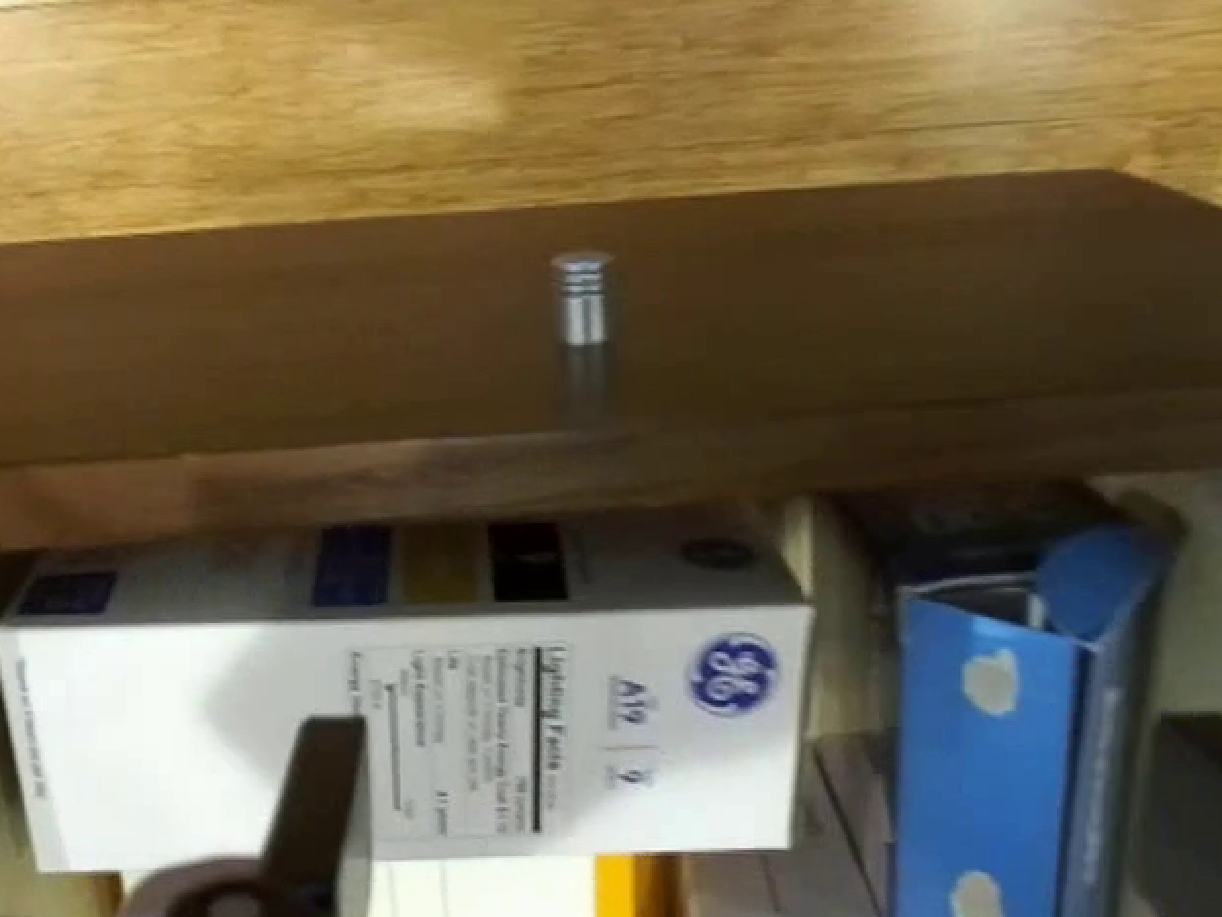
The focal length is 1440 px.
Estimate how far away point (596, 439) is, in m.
0.242
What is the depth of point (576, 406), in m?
0.254
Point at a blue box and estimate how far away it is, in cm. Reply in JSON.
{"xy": [1025, 569], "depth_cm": 32.8}
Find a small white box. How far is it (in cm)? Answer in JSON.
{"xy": [563, 657], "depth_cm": 30.7}
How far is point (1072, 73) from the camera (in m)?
1.124
